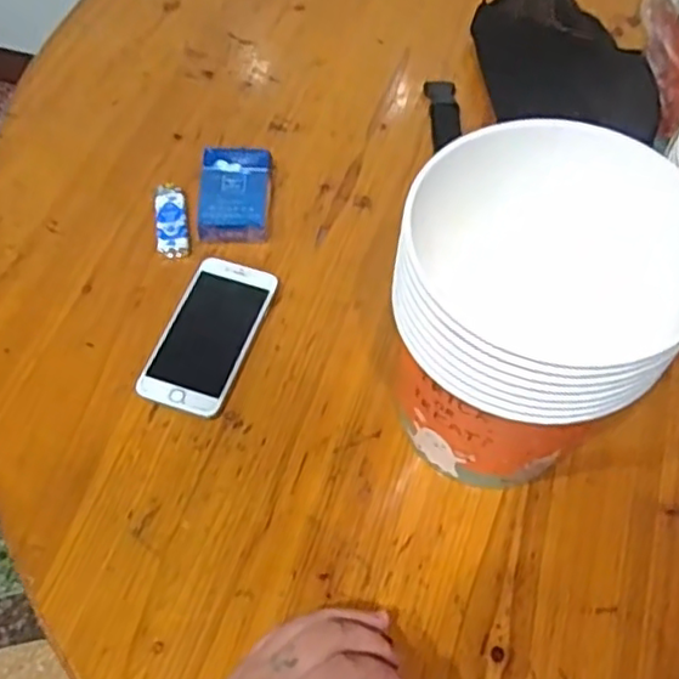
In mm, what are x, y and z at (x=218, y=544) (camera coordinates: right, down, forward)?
(-81, 136, 479)

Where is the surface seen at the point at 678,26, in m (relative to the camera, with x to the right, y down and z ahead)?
(0.262, -0.241, 0.598)

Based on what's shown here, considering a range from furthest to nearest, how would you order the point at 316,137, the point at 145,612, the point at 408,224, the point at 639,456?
the point at 316,137, the point at 639,456, the point at 145,612, the point at 408,224

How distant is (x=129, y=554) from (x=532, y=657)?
266mm

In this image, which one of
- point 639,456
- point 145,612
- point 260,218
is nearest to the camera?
point 145,612

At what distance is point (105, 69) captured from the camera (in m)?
0.713

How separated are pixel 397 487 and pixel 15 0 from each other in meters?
1.573

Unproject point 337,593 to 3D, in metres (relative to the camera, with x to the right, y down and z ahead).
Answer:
(-0.002, 0.164, 0.466)

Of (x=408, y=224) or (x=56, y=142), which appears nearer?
(x=408, y=224)

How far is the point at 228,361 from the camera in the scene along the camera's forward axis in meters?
0.550

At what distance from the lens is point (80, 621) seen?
1.462ft

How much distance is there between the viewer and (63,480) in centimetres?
49.9

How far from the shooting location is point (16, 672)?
1.108 metres

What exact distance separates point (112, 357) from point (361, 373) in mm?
188

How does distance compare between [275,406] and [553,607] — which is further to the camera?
[275,406]

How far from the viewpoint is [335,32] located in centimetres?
77.3

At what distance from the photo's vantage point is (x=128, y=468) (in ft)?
1.653

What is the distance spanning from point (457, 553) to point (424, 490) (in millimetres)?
49

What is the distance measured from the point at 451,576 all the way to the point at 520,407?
151mm

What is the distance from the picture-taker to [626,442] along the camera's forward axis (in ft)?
1.758

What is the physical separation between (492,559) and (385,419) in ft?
0.407

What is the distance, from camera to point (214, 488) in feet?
1.641

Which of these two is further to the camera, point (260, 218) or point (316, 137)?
point (316, 137)
